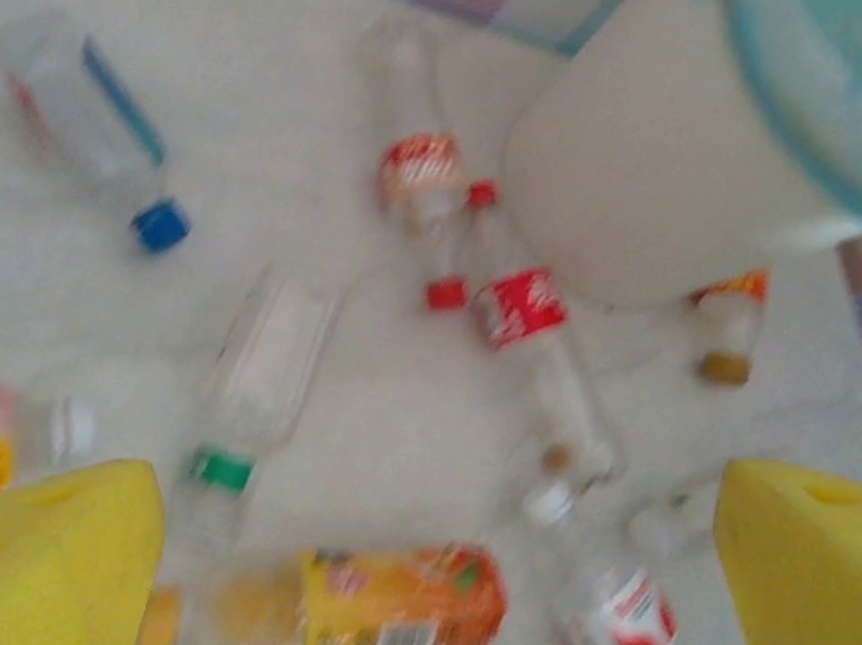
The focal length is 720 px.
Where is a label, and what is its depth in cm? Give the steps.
Location: (519, 306)
Edges: (483, 321), (557, 291)
Size in the image = sqrt((557 - 483)^2 + (321 - 291)^2) = 80 px
Actual size ≈ 6.0 cm
Distance = focal length * actual size / size in the image = 720 * 6.0 / 80 = 54.0 cm
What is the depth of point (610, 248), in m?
0.557
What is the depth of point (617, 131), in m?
0.502
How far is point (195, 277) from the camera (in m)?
0.475
